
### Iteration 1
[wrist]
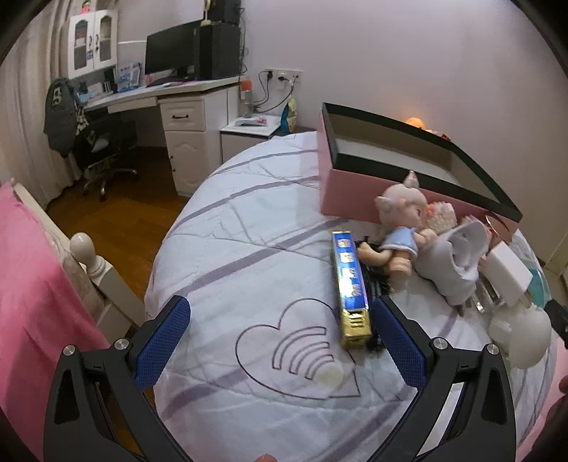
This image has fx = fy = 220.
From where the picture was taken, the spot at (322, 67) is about 104.5 cm away.
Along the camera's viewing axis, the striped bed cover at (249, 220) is 17.3 cm out.
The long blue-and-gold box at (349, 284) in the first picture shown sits 11.9 cm from the camera.

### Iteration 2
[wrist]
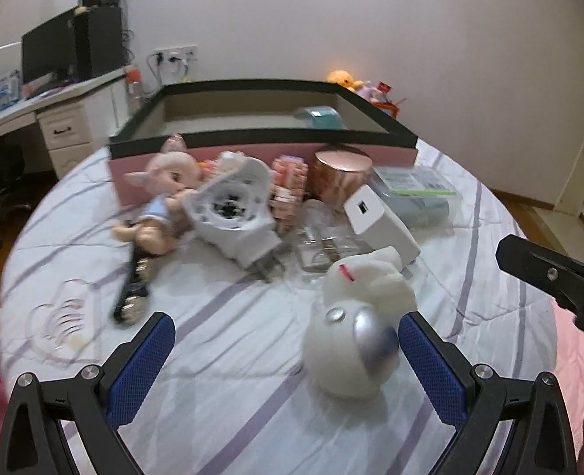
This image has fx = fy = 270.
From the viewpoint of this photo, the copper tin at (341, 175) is 18.8 cm away.
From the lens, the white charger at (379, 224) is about 15.4 cm away.
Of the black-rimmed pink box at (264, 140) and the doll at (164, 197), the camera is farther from the black-rimmed pink box.

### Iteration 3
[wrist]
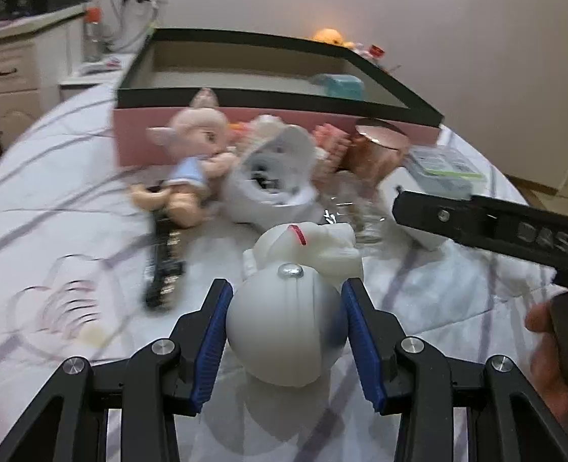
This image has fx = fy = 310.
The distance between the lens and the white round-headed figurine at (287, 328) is 9.4 cm.

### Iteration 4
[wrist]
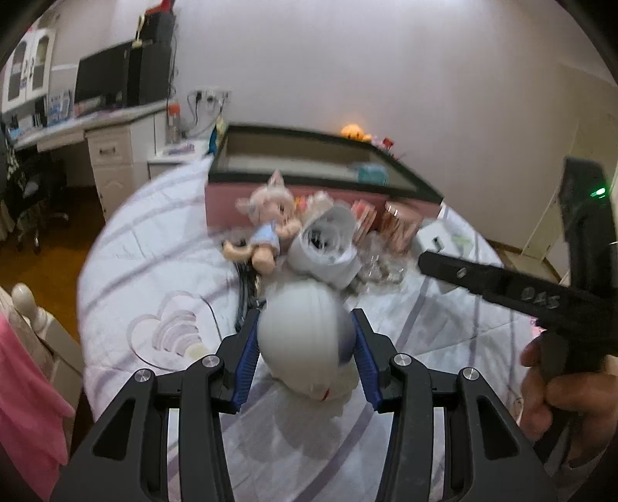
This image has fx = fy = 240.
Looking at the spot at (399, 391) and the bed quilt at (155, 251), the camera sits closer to the spot at (399, 391).
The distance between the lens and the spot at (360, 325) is 10.1 cm.
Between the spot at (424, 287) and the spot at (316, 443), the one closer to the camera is the spot at (316, 443).
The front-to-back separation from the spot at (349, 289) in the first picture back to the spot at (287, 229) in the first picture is 5.3 cm.
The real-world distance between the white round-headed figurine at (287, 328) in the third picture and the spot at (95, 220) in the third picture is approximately 13.5 cm.

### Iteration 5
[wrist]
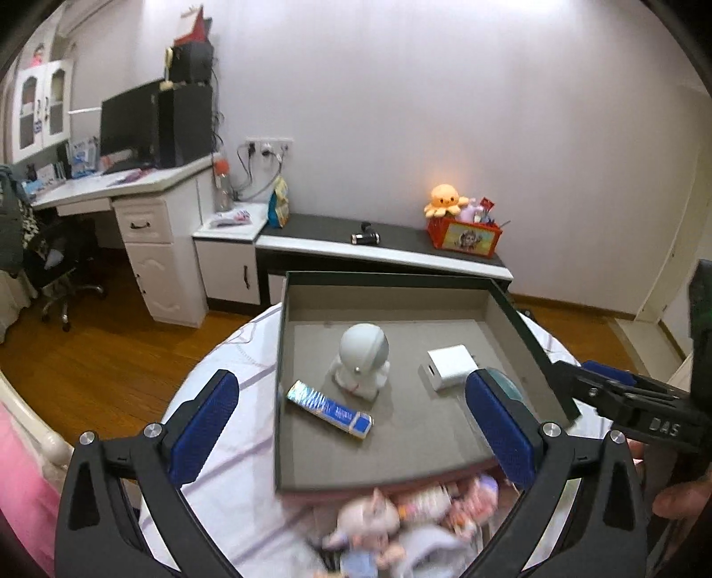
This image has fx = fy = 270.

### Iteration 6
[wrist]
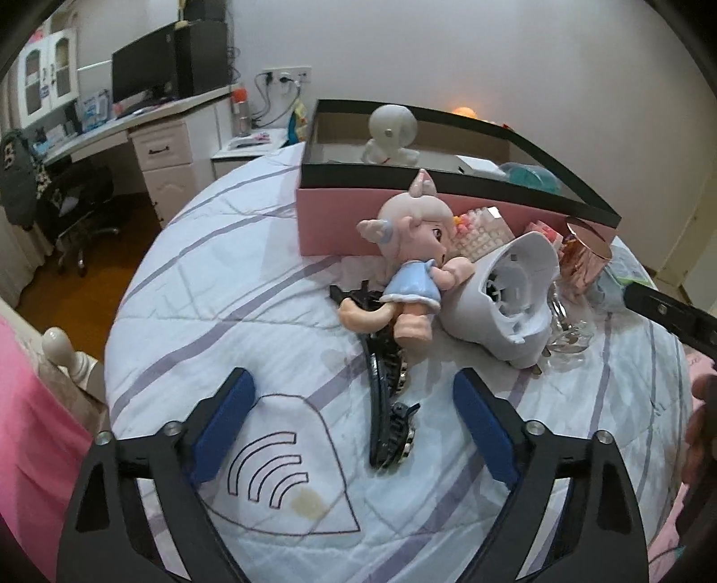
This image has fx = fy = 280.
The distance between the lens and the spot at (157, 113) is 67.3 cm.
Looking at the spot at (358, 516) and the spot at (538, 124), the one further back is the spot at (538, 124).
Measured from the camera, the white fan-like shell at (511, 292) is 12.0 cm away.
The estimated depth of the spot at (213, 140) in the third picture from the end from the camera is 115.5 cm.
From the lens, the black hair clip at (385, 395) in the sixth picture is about 10.3 cm away.
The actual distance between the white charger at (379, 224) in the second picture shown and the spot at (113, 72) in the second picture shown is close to 141.1 cm.
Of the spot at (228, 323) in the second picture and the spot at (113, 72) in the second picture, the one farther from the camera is the spot at (113, 72) in the second picture.
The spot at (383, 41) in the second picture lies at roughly 111.7 cm from the camera.
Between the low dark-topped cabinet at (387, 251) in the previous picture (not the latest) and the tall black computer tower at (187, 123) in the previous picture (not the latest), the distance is 105.4 cm.
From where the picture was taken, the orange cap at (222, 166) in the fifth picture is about 111.2 cm away.
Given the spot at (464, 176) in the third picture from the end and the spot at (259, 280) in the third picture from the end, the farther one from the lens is the spot at (464, 176) in the third picture from the end.
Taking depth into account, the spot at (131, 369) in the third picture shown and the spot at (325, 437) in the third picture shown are 8.4 cm apart.
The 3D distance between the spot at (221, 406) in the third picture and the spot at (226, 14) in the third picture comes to 148.2 cm.
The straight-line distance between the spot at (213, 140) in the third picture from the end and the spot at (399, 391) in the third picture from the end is 139.2 cm.
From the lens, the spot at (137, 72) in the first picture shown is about 122.4 cm away.
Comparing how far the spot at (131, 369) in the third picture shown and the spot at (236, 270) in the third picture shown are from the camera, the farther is the spot at (236, 270) in the third picture shown.
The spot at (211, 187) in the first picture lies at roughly 20.8 cm from the camera.
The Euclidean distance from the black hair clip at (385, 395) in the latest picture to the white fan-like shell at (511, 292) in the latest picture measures 7.9 cm.
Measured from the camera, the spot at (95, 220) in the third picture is 16.0 cm away.
